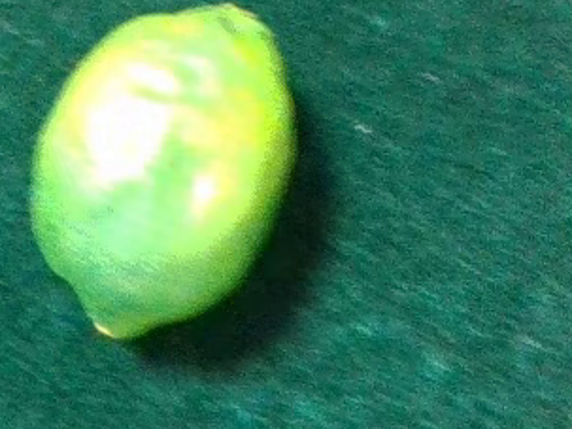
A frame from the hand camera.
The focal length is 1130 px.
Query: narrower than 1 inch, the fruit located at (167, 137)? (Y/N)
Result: N
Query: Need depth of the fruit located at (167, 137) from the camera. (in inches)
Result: about 10.4 inches
